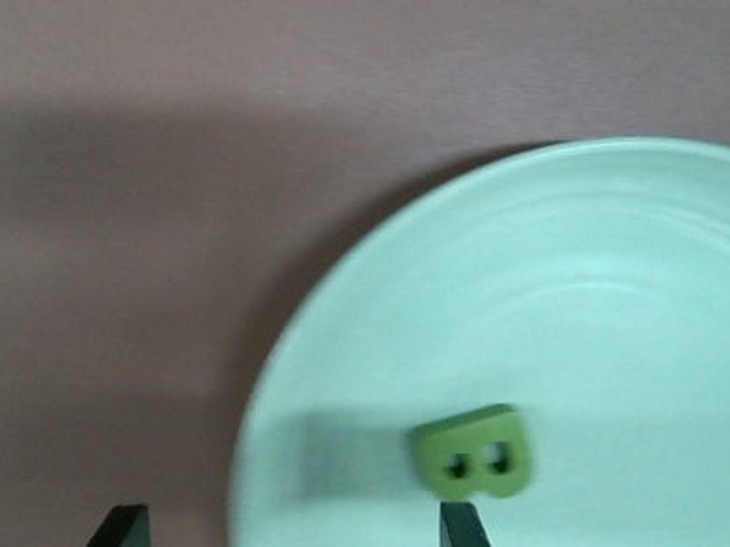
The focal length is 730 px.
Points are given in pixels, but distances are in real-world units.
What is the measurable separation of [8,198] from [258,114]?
0.072 meters

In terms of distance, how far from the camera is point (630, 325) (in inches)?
8.07

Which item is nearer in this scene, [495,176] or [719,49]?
[495,176]

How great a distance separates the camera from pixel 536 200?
0.192m

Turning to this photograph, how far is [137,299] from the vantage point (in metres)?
0.200

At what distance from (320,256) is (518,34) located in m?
0.080

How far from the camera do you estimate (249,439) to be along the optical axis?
0.185m

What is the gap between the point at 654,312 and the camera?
0.205m

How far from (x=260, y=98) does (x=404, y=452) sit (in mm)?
107

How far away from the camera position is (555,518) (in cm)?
21.3

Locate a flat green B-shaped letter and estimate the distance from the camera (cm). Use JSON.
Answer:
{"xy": [478, 454], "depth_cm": 20.1}

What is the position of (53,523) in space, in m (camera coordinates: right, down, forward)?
(-0.092, 0.074, 0.208)

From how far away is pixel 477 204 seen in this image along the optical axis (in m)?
0.186

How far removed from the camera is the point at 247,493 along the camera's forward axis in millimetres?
190

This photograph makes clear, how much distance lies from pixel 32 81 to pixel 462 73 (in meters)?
0.115

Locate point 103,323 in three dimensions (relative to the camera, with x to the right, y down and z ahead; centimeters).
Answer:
(-7.3, 1.4, 20.0)
